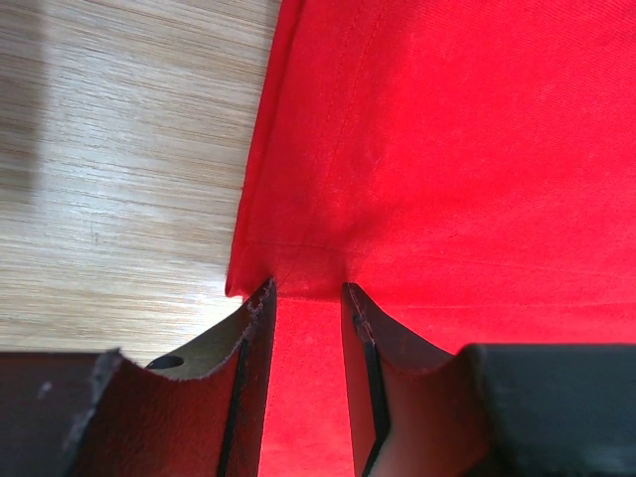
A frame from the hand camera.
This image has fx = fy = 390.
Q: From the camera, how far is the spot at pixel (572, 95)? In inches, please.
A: 5.2 in
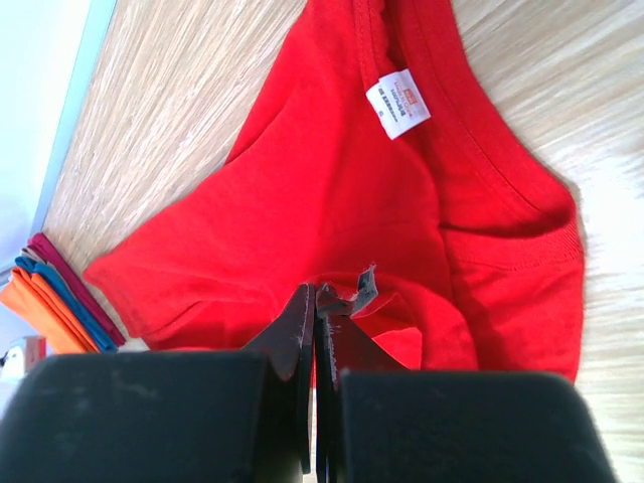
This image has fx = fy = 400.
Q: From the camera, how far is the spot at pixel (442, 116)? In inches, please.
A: 7.4 in
